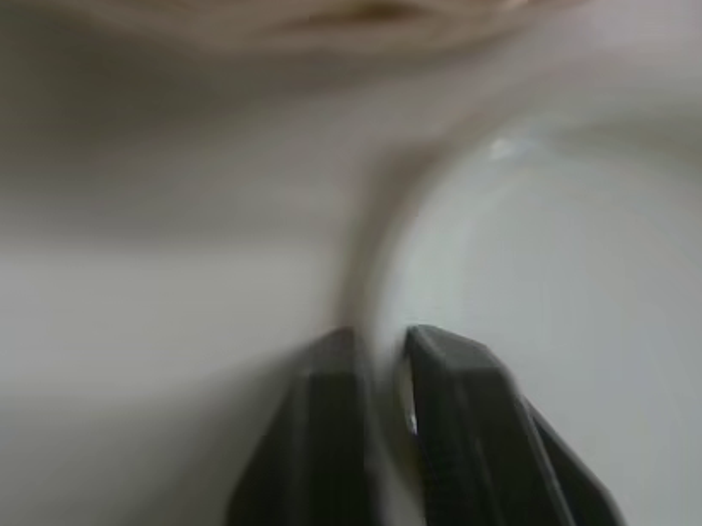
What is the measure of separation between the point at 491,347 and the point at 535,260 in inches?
0.65

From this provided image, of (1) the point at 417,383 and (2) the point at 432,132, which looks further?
(2) the point at 432,132

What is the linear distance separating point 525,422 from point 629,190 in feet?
0.20

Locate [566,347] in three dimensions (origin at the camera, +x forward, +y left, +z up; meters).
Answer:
(0.110, -0.034, -0.014)

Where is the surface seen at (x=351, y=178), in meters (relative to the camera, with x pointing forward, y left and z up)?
(0.116, 0.000, 0.014)

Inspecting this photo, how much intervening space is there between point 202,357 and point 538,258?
0.184 feet

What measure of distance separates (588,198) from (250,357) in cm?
6.2

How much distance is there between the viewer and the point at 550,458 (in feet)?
0.23

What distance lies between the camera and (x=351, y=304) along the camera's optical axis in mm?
113

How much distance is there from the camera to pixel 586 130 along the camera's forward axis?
115 mm

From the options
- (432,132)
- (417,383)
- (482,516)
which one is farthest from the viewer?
(432,132)

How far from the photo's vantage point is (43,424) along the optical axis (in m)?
0.10

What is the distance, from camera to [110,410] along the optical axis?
99 millimetres

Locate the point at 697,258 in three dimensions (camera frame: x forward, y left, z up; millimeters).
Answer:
(117, -58, 1)

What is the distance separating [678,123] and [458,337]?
53 mm

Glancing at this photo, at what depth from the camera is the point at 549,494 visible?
0.06 m

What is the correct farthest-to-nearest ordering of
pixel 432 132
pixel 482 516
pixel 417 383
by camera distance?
pixel 432 132 > pixel 417 383 > pixel 482 516

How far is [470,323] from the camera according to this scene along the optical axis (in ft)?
0.35

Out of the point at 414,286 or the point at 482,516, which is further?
the point at 414,286

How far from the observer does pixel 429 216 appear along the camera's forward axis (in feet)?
0.35

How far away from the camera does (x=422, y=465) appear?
8.4 centimetres
